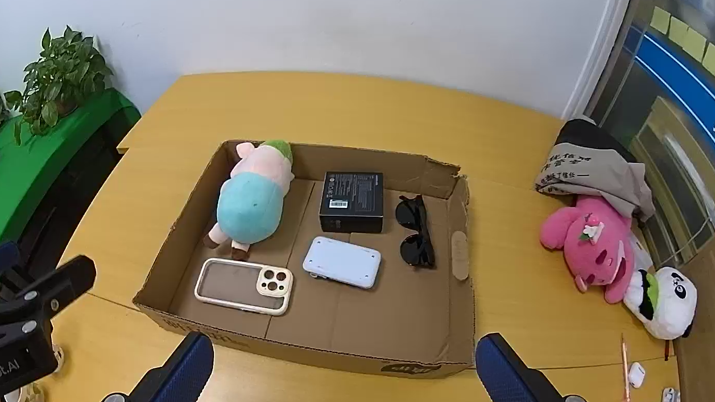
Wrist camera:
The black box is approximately 101 mm in width.
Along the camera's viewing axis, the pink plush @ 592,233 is 426 mm out.
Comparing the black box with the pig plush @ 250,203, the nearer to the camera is the pig plush.
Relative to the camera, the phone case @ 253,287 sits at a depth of 471 mm.
